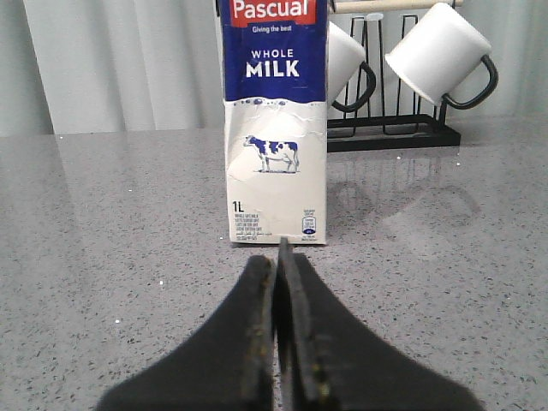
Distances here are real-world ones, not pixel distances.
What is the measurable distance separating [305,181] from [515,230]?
173 mm

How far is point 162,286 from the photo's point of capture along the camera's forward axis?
0.285m

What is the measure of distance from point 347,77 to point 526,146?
0.783 ft

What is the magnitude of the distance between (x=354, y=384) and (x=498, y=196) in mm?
385

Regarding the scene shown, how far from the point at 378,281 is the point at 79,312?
0.191 metres

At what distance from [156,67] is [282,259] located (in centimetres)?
62.6

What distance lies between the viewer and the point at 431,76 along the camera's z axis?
1.600 ft

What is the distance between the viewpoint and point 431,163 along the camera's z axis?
1.589 ft

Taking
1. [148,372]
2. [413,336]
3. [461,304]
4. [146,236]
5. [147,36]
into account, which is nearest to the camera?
[148,372]

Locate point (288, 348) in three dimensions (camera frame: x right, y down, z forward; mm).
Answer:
(3, 35, 91)

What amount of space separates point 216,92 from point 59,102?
25.9 cm

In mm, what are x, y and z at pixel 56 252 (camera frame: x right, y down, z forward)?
(-174, 52, 337)

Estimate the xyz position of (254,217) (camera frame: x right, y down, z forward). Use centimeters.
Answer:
(-1.5, 2.3, 31.3)

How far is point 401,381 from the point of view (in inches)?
2.40

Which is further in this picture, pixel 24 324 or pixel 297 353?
pixel 24 324

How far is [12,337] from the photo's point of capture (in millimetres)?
245

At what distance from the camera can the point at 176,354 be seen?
0.068 metres

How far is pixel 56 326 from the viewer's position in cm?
25.3

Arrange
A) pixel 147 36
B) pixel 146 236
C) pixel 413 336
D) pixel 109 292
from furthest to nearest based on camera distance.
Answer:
pixel 147 36 → pixel 146 236 → pixel 109 292 → pixel 413 336

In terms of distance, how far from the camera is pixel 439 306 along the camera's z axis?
250mm

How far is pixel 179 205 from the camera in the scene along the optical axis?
16.19 inches

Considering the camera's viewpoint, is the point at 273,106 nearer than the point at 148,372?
No

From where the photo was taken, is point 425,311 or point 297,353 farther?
point 425,311
